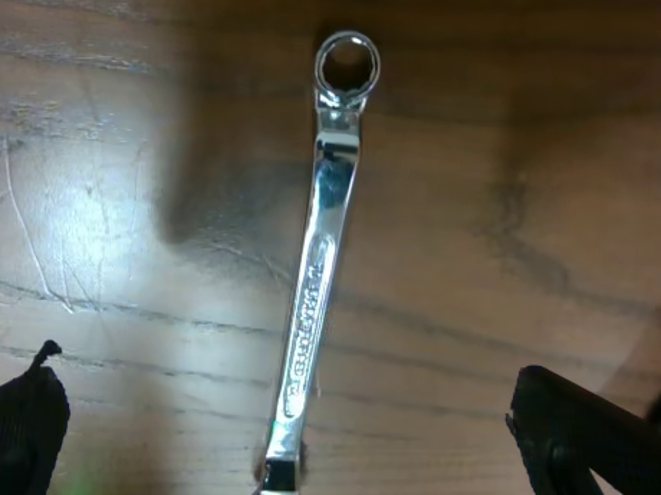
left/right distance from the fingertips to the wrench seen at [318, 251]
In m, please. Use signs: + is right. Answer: 0.009
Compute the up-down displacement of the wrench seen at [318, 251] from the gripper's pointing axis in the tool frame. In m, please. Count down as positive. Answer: -0.017
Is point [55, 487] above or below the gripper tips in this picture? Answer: below
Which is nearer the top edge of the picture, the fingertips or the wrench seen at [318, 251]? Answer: the wrench seen at [318, 251]
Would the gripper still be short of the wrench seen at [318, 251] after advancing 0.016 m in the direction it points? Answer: yes
